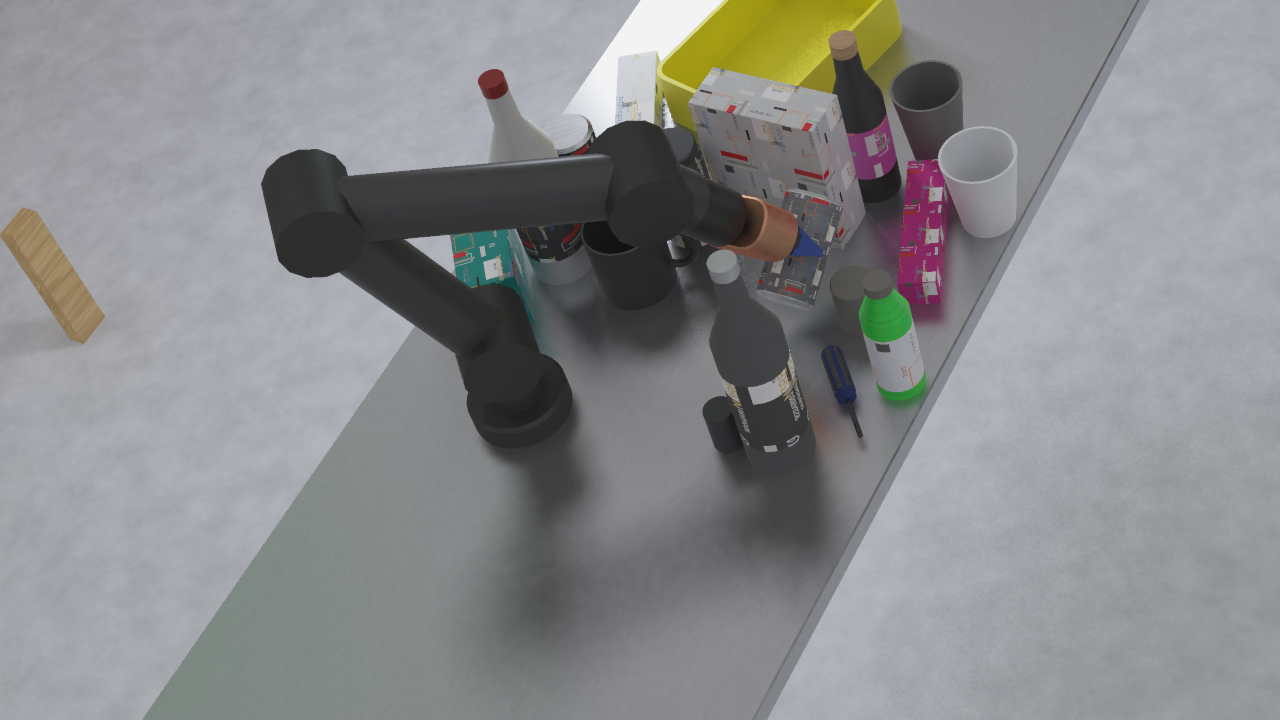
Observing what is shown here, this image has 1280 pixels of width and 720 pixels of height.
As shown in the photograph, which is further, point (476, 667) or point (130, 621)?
point (130, 621)

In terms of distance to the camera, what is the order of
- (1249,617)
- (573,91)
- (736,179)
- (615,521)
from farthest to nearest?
(573,91)
(1249,617)
(736,179)
(615,521)

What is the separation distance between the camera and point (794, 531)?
234.3 centimetres

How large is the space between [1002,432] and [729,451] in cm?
112.3

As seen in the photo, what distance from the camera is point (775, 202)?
2570 millimetres

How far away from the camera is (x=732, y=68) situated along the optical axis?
280.9cm

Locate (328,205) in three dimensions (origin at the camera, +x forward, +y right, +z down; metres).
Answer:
(2.200, -0.304, -0.151)

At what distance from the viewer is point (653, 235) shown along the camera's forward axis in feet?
7.460

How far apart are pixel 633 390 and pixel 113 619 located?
1.458 metres

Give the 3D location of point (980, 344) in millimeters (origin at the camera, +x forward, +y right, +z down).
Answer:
(3569, 539, -25)

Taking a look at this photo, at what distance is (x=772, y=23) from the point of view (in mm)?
2844

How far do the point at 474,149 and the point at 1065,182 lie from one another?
3.584 ft

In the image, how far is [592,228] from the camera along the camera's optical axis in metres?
2.587

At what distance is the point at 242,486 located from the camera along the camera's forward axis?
375.8cm

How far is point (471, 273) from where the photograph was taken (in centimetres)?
257.9

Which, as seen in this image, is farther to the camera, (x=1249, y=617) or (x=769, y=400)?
(x=1249, y=617)

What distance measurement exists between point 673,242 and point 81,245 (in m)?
1.940
